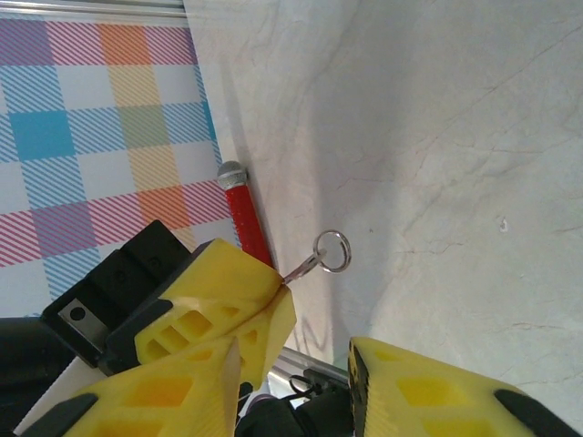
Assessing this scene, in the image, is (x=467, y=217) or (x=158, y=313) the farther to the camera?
(x=467, y=217)

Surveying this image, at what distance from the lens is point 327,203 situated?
1.390 feet

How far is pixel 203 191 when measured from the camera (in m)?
0.754

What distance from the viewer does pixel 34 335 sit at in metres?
0.199

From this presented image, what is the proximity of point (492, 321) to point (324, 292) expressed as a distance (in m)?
0.229

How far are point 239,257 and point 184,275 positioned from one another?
2.1 cm

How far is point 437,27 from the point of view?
0.843 feet

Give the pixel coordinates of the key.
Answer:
[303, 267]

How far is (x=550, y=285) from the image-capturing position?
0.745ft

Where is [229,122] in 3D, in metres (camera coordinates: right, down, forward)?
(-0.103, -0.172, 0.633)

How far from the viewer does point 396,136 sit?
31.1 cm

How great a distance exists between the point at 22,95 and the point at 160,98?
0.238 meters

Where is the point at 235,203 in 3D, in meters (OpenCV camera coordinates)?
(-0.084, -0.027, 0.584)

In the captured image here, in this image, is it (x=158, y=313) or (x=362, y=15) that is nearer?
(x=158, y=313)

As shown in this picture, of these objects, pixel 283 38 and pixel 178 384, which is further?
pixel 283 38

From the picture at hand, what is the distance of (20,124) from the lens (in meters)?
0.625

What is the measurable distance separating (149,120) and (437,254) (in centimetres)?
63.4

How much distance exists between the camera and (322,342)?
1.654 ft
